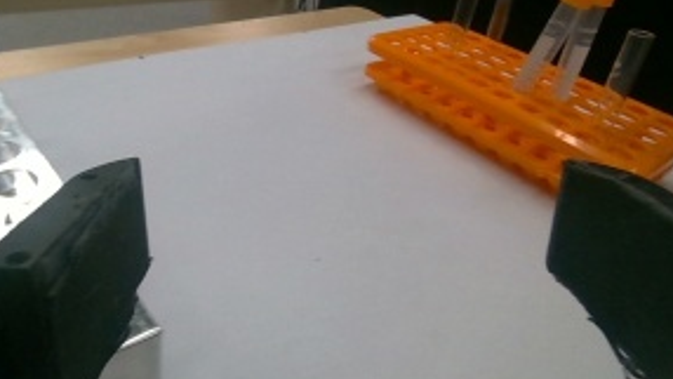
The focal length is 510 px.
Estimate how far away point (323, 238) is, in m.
0.300
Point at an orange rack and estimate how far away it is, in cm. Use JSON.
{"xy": [443, 69], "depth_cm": 41.7}
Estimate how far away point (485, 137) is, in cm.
39.2
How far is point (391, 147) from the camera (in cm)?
39.8
